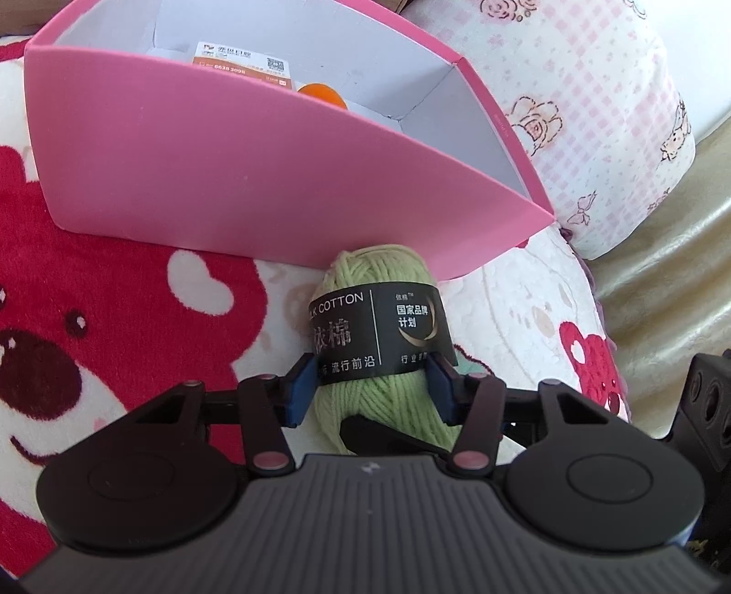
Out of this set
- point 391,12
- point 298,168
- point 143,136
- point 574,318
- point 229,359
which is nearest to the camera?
point 143,136

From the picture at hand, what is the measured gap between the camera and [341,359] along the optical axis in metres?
0.141

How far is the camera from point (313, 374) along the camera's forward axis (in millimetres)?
138

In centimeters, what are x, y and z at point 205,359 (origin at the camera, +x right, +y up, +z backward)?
(-7.9, -3.8, -15.0)

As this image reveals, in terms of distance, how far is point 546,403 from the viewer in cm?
8.1

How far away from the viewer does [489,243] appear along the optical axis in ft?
0.708

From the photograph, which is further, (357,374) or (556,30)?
(556,30)

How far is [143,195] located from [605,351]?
558 millimetres

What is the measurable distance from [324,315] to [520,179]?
0.174m

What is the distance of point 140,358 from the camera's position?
130 mm

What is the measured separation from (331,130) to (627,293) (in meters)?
0.896

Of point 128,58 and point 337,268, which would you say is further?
point 337,268

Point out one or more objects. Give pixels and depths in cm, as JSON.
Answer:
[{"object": "pink box", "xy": [219, 173], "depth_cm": 12.3}, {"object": "bear-print blanket", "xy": [114, 320], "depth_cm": 12.8}, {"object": "green yarn ball", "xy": [378, 329], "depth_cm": 14.2}]

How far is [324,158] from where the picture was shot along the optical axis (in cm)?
12.7

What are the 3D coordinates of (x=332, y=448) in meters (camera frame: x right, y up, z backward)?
(-0.019, -0.089, -0.166)

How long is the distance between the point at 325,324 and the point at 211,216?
0.243 ft

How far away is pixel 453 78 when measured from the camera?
0.287m

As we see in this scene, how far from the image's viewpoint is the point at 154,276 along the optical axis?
0.495 feet
